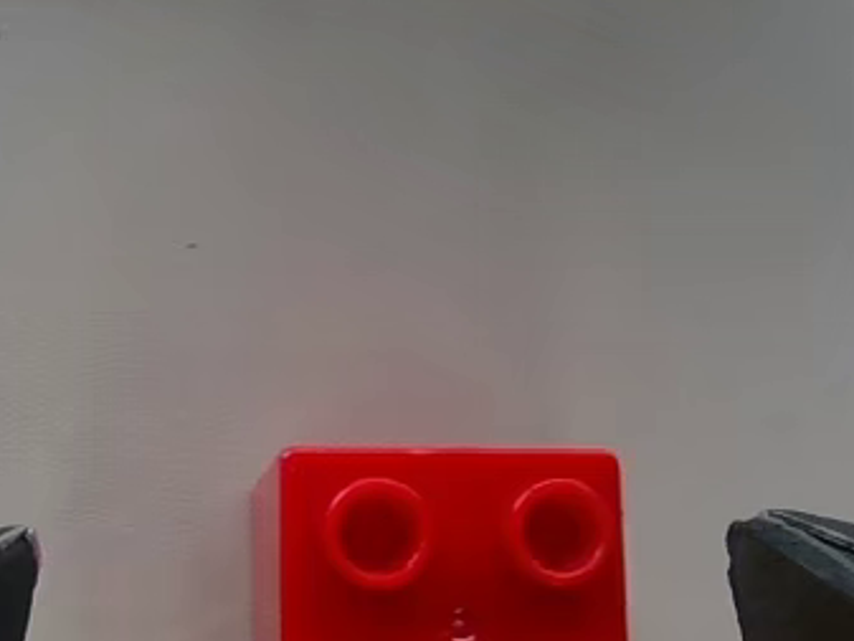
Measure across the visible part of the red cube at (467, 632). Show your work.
Actual size ≈ 3.6 cm
Edge pixels: (277, 632), (627, 632)
Size in pixels = 627 − 277 = 350 px
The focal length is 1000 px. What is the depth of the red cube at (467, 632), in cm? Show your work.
Depth = focal length × actual size / size in pixels = 1000 × 3.6 / 350 = 10.3 cm
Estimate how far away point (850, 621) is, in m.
0.077
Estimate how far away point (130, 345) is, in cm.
12.9
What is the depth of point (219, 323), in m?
0.131
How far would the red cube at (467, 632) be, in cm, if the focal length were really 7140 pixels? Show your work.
Depth = focal length × actual size / size in pixels = 7140 × 3.6 / 350 = 73.4 cm
